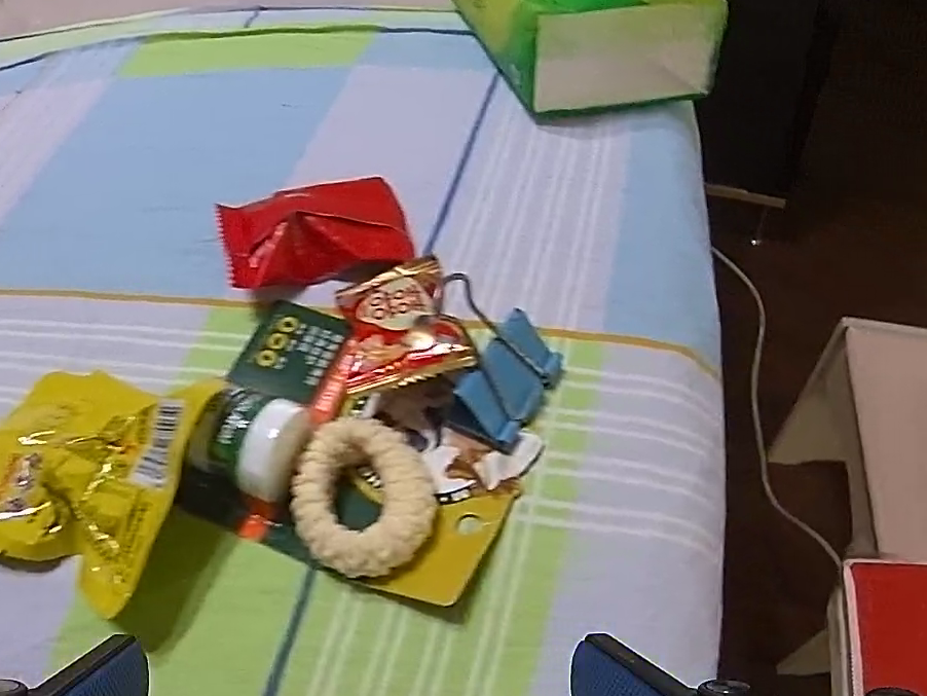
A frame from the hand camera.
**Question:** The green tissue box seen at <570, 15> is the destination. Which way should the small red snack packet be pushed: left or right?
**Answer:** right

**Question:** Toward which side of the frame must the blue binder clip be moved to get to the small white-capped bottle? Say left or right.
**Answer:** left

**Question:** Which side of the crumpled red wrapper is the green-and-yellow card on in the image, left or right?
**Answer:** right

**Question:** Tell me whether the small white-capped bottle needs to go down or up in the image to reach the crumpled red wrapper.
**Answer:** up

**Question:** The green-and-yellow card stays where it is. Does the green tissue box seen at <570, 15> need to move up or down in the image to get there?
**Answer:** down

